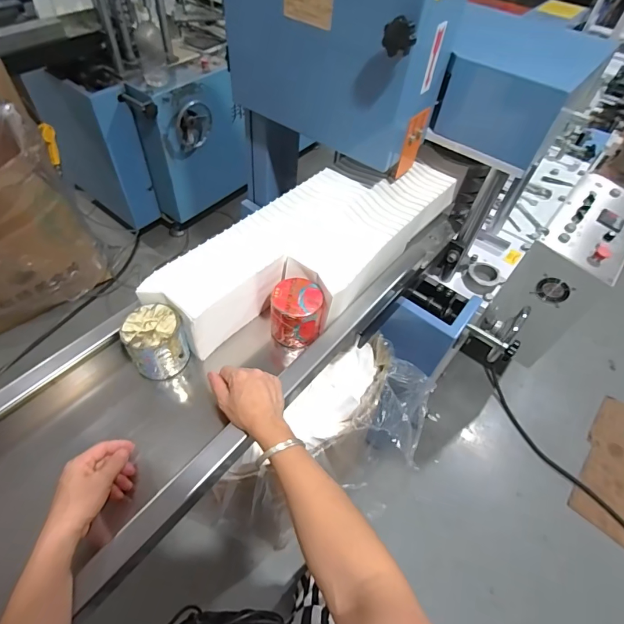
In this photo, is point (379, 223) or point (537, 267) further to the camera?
point (537, 267)

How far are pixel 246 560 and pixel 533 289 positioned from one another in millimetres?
1209

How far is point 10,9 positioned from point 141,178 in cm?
68.8

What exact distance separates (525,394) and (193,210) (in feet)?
5.59

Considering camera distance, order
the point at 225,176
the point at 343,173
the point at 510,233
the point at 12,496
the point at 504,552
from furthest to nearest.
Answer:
the point at 225,176, the point at 504,552, the point at 510,233, the point at 343,173, the point at 12,496

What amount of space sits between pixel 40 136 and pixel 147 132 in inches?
15.81

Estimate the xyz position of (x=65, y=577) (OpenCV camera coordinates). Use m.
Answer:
(-0.256, 0.275, 0.392)

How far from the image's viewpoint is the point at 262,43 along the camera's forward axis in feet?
2.53

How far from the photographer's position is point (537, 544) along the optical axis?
124.8cm

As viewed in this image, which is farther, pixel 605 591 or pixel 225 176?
pixel 225 176

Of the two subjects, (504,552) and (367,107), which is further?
(504,552)

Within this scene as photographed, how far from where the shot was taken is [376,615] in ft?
0.99

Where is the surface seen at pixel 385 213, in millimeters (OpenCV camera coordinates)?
(139, -188, 746)

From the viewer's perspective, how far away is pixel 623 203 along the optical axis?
1.29 metres

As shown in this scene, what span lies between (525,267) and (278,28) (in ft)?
3.12

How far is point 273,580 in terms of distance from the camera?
1.16 metres

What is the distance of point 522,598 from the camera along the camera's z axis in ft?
3.89

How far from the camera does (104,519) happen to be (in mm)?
497

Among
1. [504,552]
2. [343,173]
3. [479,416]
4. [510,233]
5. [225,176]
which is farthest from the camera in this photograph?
[225,176]

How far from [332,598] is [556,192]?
1349 millimetres

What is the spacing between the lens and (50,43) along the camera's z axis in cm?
133.5

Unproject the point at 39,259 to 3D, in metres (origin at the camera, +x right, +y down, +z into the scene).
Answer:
(-1.055, -0.204, 1.463)

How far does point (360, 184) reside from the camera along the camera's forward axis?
800mm
